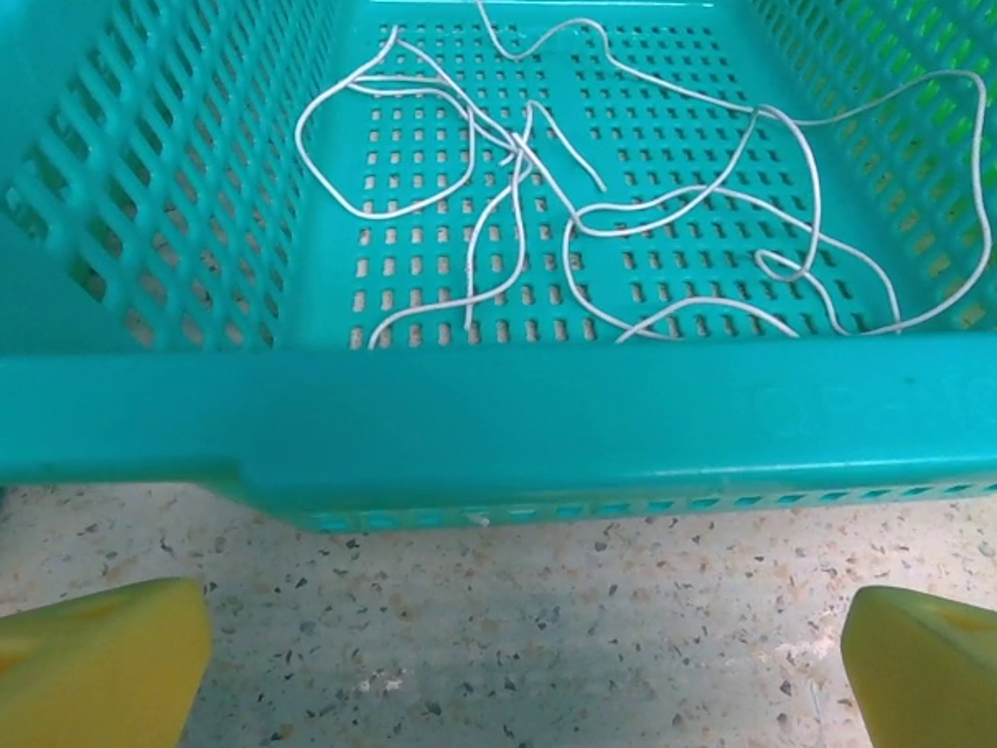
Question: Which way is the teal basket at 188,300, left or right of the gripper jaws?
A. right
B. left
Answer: B. left

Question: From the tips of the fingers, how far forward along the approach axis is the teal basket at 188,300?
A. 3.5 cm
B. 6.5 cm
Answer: B. 6.5 cm

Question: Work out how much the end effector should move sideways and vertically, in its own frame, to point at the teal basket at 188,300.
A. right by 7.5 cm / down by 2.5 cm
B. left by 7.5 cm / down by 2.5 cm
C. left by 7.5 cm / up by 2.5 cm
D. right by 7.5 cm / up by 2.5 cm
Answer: C. left by 7.5 cm / up by 2.5 cm

